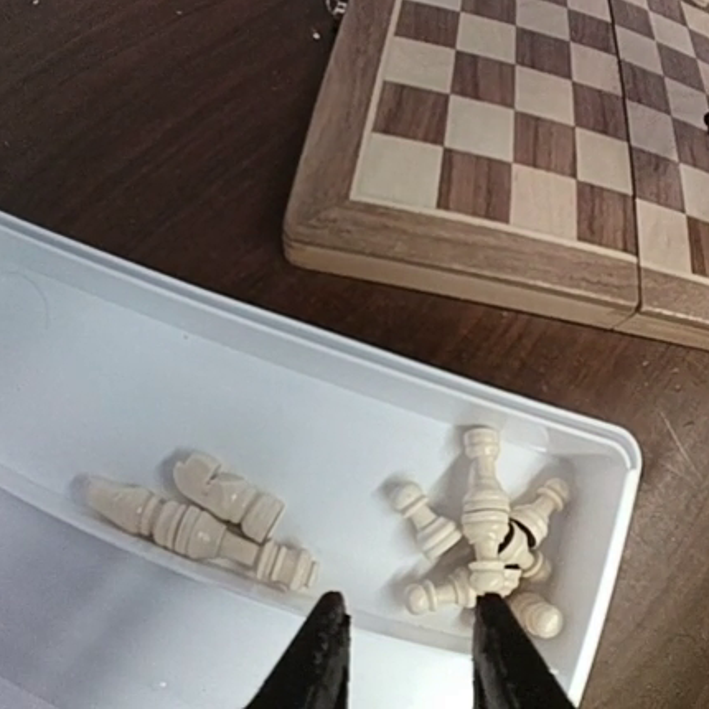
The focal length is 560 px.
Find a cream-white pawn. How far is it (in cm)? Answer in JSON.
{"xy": [437, 535], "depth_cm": 18.1}
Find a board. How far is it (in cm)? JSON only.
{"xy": [508, 152], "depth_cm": 22.4}
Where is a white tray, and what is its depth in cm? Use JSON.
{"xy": [42, 361], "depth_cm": 18.4}
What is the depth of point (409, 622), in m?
0.180
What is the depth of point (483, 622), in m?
0.081
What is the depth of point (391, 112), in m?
0.221
